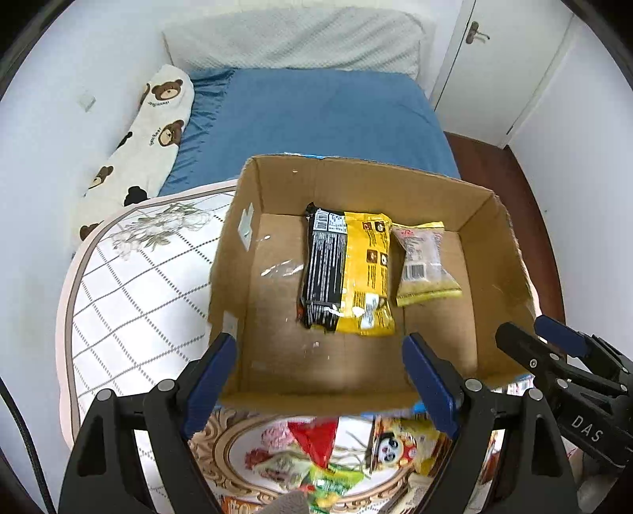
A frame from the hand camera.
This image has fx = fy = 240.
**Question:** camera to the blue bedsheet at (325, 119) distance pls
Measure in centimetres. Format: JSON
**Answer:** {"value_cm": 87.1}

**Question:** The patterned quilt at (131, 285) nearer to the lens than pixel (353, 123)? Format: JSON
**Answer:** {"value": true}

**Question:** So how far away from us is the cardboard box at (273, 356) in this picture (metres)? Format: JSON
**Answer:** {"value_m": 0.259}

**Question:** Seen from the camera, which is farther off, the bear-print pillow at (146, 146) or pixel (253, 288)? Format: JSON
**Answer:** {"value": "bear-print pillow at (146, 146)"}

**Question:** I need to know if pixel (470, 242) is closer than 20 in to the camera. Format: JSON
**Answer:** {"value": true}

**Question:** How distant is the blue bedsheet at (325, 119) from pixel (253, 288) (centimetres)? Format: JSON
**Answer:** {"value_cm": 86.5}

